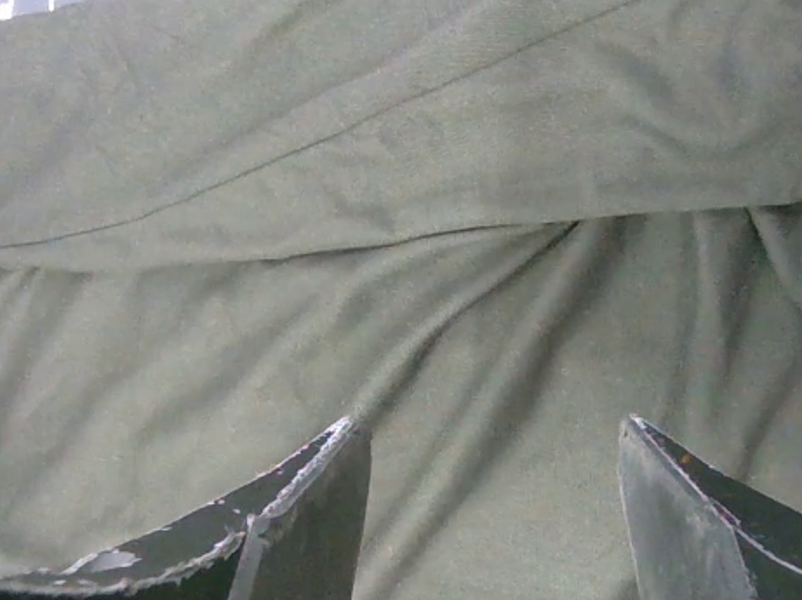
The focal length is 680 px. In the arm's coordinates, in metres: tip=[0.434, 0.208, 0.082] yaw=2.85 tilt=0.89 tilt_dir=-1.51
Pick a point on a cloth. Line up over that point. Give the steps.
Cloth: pixel (484, 188)
Spot straight below the gripper: (577, 395)
Gap right in the picture: about -0.029 m
Gap up in the picture: about 0.064 m
Picture right, in the arm's axes = (cos(yaw), sin(yaw)) = (cos(2.85), sin(2.85)) = (-0.958, 0.287)
Picture up, in the arm's axes = (-sin(yaw), cos(yaw)) = (-0.287, -0.958)
Move = gap right * picture right + gap up * picture up = -0.029 * (-0.958, 0.287) + 0.064 * (-0.287, -0.958) = (0.009, -0.070) m
Target = tip + move = (0.434, 0.208) + (0.009, -0.070) = (0.443, 0.138) m
Length of the move = sqrt(0.009^2 + (-0.070)^2) = 0.071 m
Lined up before moving (within 0.02 m)? 0.071 >= 0.02, so no
